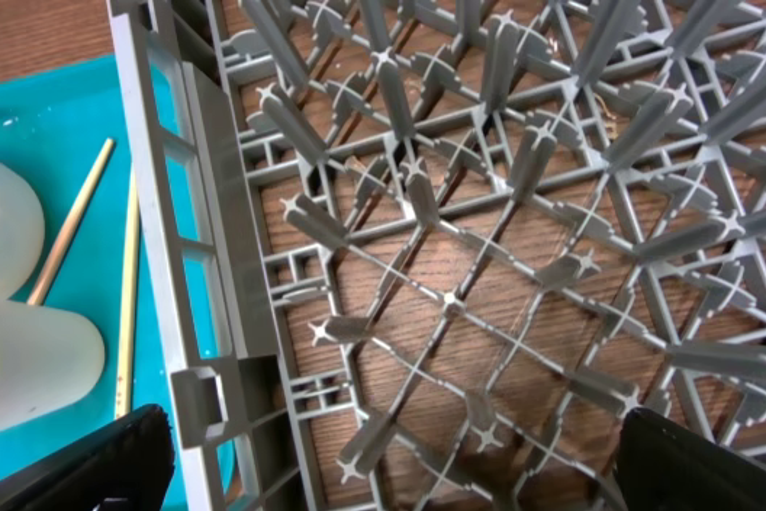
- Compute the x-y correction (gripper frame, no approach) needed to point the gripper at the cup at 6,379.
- 18.0 centimetres left; 6.9 centimetres down.
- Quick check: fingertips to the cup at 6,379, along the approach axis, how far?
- 10.0 centimetres.
